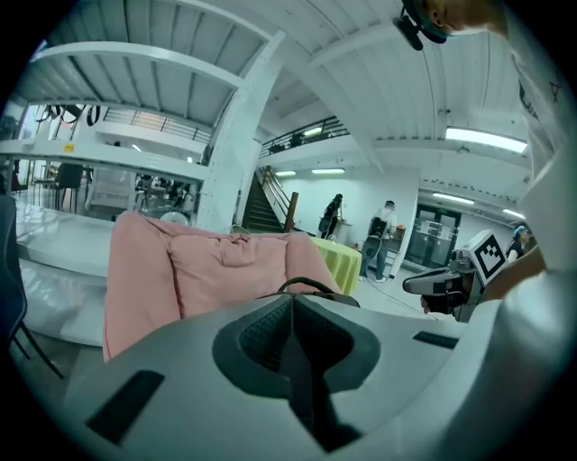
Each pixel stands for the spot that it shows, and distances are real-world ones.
distance pixel column 288, row 264 and pixel column 356, row 222
Answer: approx 12 feet
Where in the image do you see a pink chair, and how far from the camera (in feet)? Not visible? Then just say "n/a".
Answer: column 208, row 269, 1 foot
